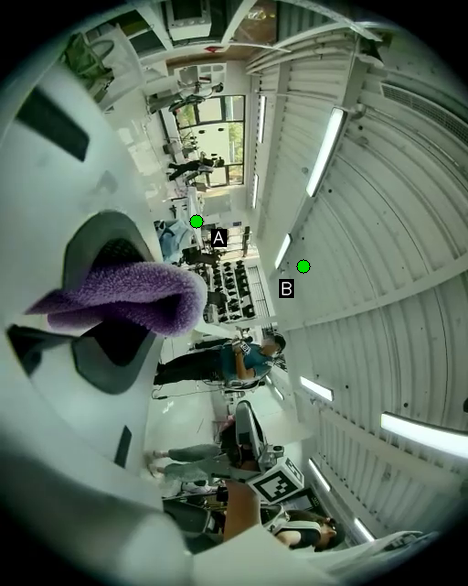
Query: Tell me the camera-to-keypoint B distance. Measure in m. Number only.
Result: 2.80
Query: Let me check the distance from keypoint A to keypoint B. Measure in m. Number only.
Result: 2.37
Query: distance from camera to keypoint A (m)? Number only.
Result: 2.22
